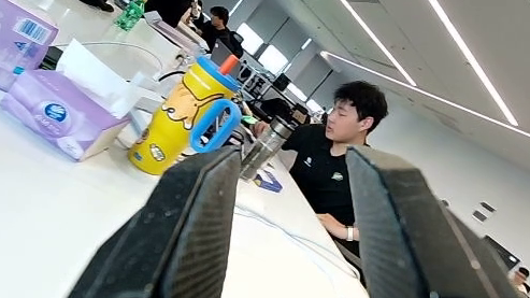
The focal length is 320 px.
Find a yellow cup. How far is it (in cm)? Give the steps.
Location: (183, 117)
Edges: (154, 173), (229, 75)
Size in pixels = √((229 − 154)² + (173 − 75)²) = 123 px
Physical size ≈ 18.2 cm
Depth = focal length × physical size / size in pixels = 320 × 18.2 / 123 = 47.3 cm
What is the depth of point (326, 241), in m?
0.804
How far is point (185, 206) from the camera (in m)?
0.065
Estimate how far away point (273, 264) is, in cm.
52.2
